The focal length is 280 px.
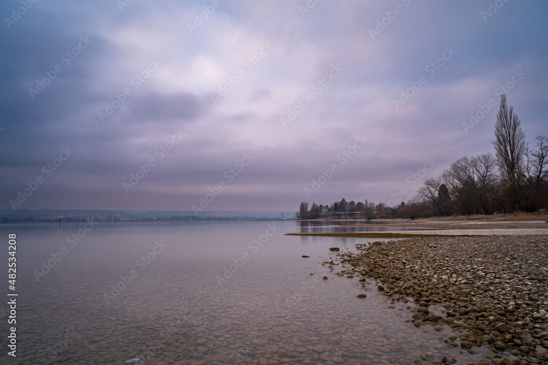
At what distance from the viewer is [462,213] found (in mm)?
77125

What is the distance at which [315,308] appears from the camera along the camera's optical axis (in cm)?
849

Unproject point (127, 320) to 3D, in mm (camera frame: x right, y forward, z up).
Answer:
(-4022, 7750, -3819)

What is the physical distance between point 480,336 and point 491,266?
6.03 m

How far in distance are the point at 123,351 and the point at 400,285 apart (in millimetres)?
8884

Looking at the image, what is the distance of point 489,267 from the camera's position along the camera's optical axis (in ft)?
33.8

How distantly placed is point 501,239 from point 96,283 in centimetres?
2393

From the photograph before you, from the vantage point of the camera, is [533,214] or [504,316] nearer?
[504,316]

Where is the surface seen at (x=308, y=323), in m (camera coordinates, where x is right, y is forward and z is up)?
(0.89, 7.33, -3.68)

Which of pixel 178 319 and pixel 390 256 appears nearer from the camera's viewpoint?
pixel 178 319

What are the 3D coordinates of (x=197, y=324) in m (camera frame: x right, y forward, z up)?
(-2.01, 7.39, -3.74)

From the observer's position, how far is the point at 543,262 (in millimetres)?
10320

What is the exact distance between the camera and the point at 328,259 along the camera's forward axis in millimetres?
18422

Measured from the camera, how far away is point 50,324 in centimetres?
757

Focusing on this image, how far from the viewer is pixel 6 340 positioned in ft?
21.6

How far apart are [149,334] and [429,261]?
12001 mm

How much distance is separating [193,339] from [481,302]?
24.0ft

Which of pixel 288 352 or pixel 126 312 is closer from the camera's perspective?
pixel 288 352

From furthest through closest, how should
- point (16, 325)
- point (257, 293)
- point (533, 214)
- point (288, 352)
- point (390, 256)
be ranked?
point (533, 214), point (390, 256), point (257, 293), point (16, 325), point (288, 352)

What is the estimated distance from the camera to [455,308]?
290 inches

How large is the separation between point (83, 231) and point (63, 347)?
7209cm

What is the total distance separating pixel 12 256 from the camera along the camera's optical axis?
2123cm

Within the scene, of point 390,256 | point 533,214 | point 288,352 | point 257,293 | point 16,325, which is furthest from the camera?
point 533,214
